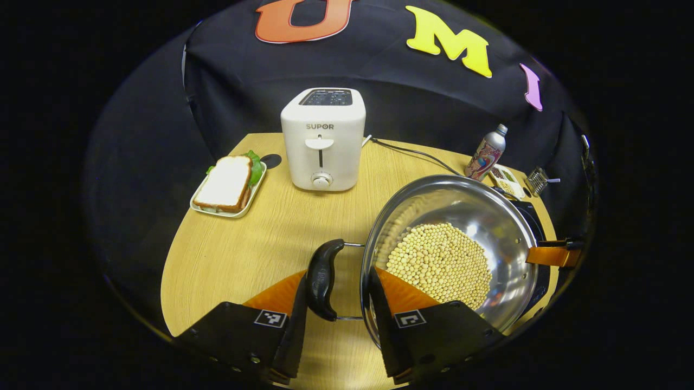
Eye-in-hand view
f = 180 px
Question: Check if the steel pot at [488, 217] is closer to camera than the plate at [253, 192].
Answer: yes

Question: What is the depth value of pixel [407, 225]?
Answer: 21.5 cm

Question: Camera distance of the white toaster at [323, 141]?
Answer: 21.2 cm

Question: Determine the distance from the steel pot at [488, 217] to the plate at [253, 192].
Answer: 38.7 cm

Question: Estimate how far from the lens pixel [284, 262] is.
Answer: 20.4 cm

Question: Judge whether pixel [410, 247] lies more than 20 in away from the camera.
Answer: no

